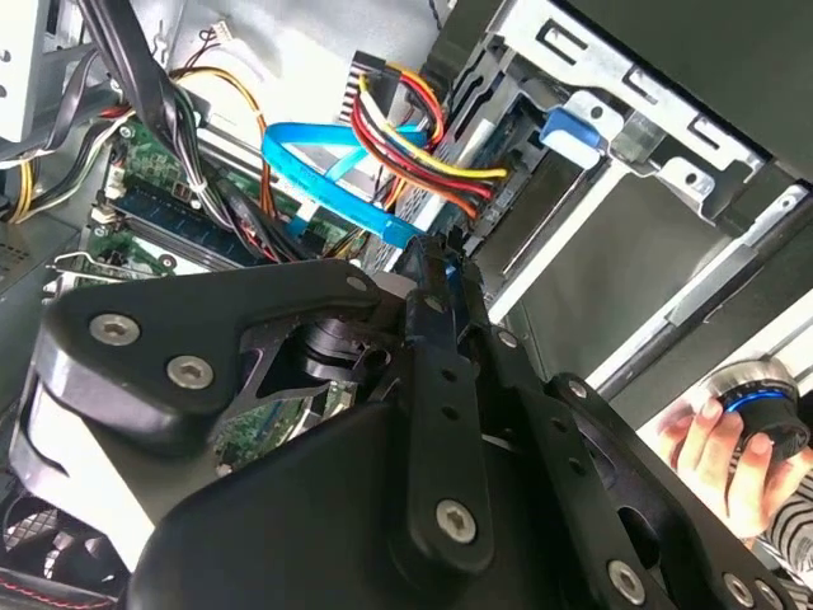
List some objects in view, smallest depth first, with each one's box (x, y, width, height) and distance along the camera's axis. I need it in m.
multicolored wire bundle: [351, 66, 156, 153], 0.151 m
black cable bundle: [77, 0, 161, 231], 0.189 m
black cable bundle: [42, 50, 57, 101], 0.202 m
black cable bundle: [217, 177, 97, 85], 0.252 m
black cable bundle: [32, 122, 77, 88], 0.278 m
black RAM module: [112, 179, 151, 92], 0.286 m
multicolored wire bundle: [8, 160, 26, 64], 0.295 m

